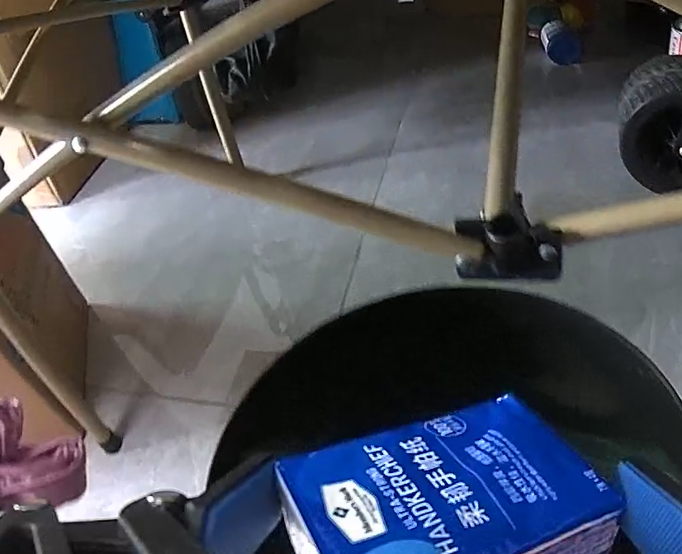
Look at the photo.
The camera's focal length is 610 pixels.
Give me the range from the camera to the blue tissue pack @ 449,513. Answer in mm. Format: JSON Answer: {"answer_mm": 114}
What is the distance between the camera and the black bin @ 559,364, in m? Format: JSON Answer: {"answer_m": 0.306}
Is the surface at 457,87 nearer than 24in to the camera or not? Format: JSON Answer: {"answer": false}
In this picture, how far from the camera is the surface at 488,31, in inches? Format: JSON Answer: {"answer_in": 43.2}
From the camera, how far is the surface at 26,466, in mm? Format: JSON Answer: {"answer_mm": 230}
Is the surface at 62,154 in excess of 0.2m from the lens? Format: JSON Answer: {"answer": true}
